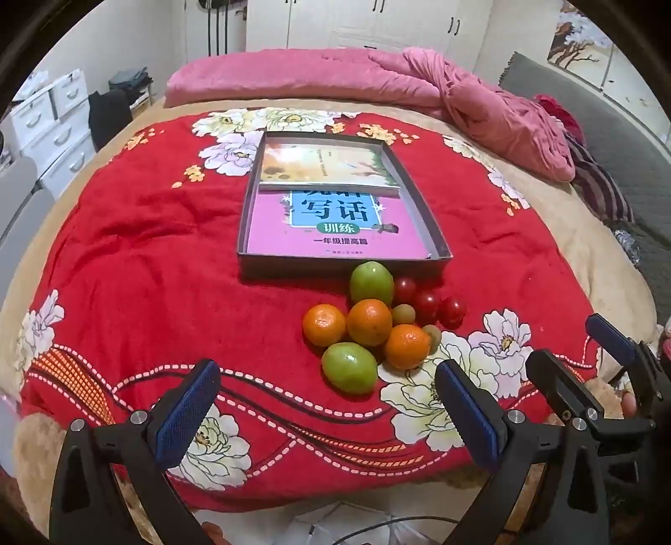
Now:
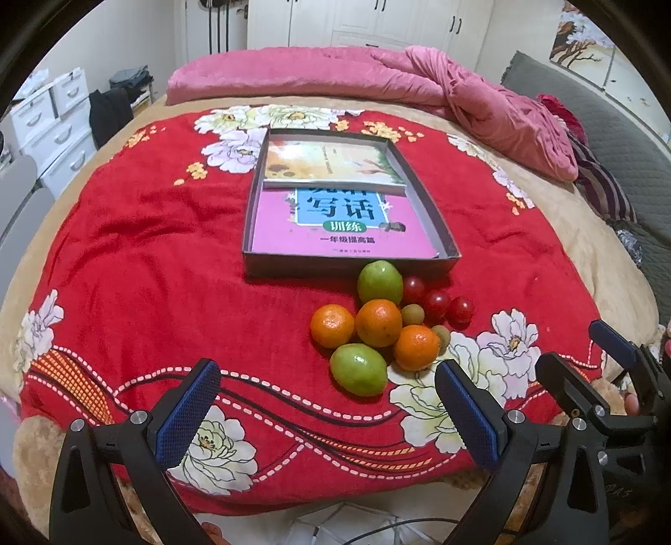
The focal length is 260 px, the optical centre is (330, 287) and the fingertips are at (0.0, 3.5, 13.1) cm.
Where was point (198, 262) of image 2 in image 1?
[195, 263]
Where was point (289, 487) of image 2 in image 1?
[282, 482]
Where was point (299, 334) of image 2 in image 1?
[292, 333]
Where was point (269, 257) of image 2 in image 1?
[263, 258]
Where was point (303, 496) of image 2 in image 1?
[296, 492]
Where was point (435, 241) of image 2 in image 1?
[428, 242]
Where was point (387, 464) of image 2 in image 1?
[378, 461]
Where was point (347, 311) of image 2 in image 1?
[339, 310]
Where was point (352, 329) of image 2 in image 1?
[343, 328]
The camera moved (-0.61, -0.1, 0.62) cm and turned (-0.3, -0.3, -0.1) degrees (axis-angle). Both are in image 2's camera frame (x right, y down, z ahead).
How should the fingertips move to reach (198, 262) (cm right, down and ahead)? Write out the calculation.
Same point in image 1: (195, 263)
Lens distortion: too large to triangulate
Estimated depth: about 24.8 cm
Right of the camera: about -13.9 cm
Down from the camera: about -2.6 cm
From the fingertips = (right, down, depth) - fingertips = (-13.9, -2.6, 24.8) - (0.0, 3.5, 13.1) = (-13.9, -6.1, 11.7) cm
Between the fingers? no
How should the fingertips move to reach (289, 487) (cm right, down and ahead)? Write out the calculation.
Same point in image 1: (282, 482)
Lens distortion: too large to triangulate
Estimated depth: about 16.3 cm
Right of the camera: about -3.4 cm
Down from the camera: about 16.3 cm
From the fingertips = (right, down, depth) - fingertips = (-3.4, 16.3, 16.3) - (0.0, 3.5, 13.1) = (-3.4, 12.8, 3.2) cm
Between the fingers? no
